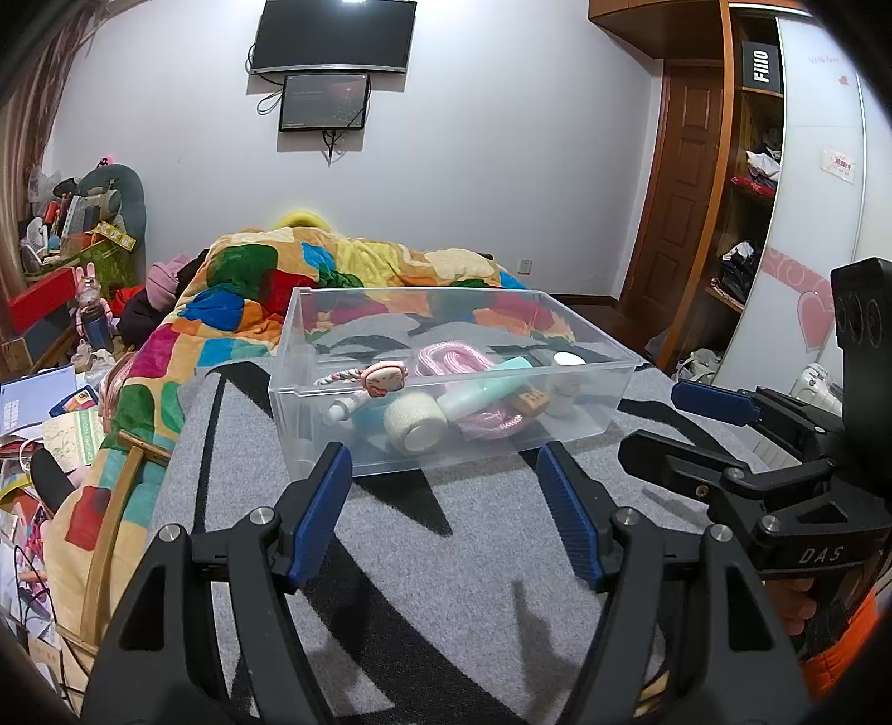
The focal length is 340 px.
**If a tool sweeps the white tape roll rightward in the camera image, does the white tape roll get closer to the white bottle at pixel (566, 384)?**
yes

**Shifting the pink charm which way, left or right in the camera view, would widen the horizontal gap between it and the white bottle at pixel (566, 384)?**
left

